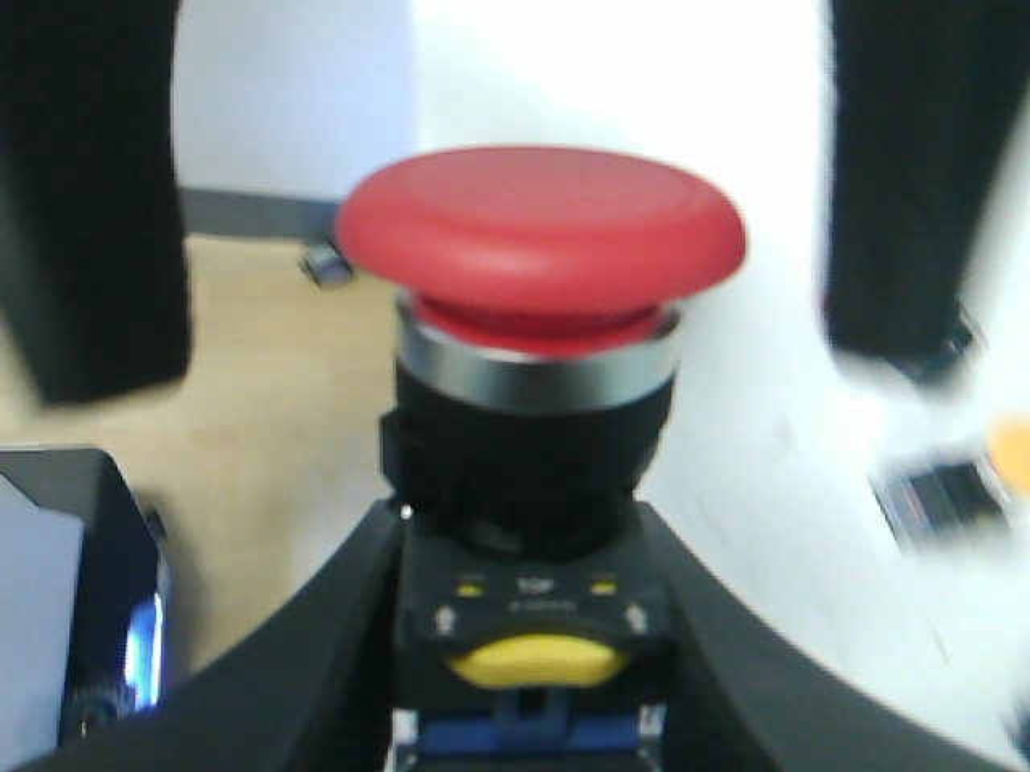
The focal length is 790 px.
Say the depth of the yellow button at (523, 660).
80 mm, roughly.

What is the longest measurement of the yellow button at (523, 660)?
Probably 18 mm.

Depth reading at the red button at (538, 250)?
Estimated at 71 mm.

